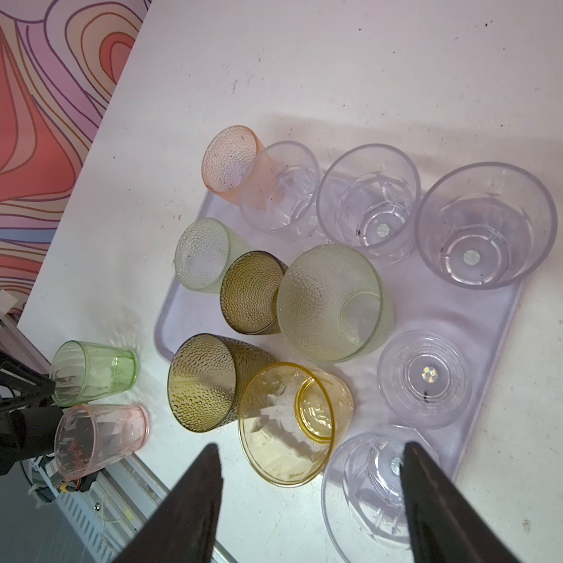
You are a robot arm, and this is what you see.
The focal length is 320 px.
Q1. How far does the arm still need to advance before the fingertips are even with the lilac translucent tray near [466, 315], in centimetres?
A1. 17.4 centimetres

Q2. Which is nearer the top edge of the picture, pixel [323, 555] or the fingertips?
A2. the fingertips

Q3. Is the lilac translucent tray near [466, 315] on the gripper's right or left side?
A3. right

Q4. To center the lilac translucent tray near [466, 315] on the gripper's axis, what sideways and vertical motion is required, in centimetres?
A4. right: 14.6 centimetres and down: 6.5 centimetres

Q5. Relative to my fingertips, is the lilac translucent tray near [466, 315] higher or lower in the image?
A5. higher

